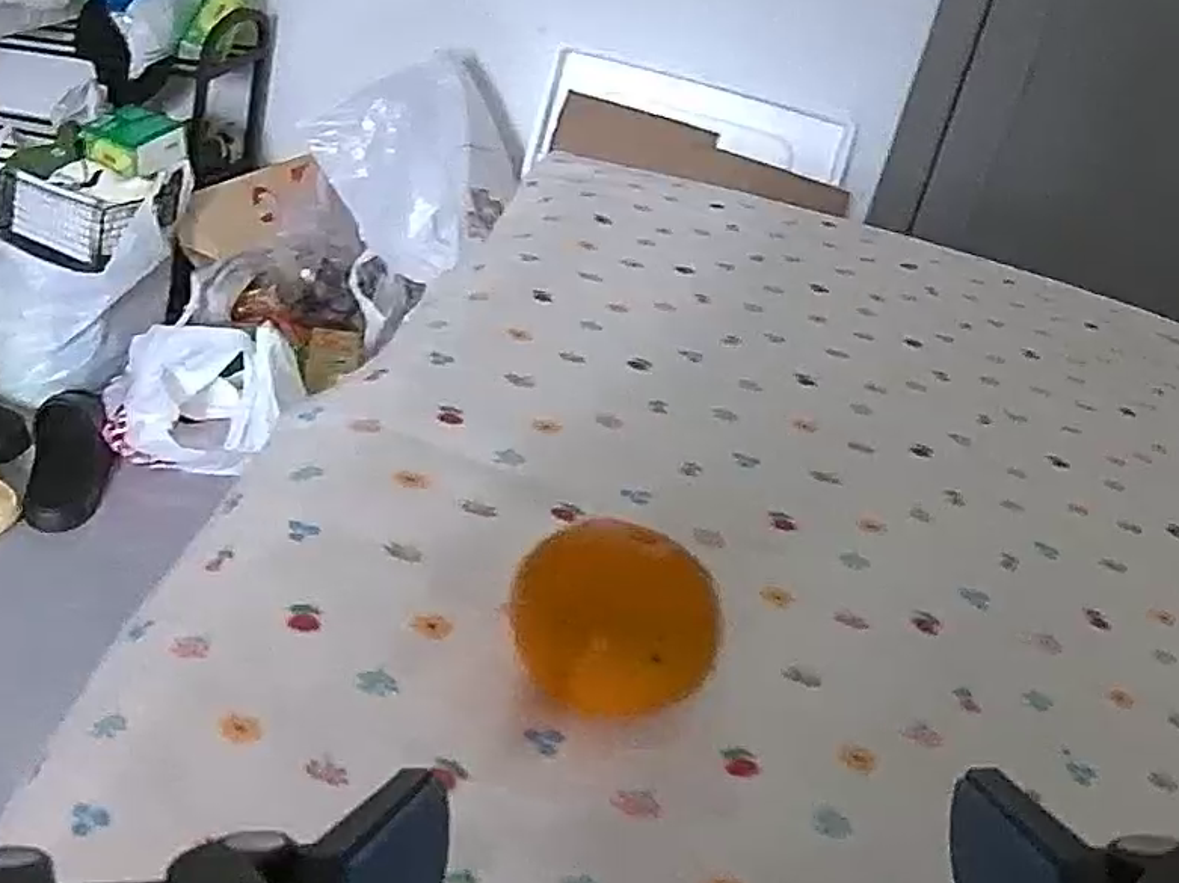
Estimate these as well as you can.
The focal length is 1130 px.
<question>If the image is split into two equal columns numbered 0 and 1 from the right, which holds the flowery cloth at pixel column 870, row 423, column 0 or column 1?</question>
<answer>column 0</answer>
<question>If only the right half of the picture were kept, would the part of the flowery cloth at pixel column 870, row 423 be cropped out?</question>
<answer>no</answer>
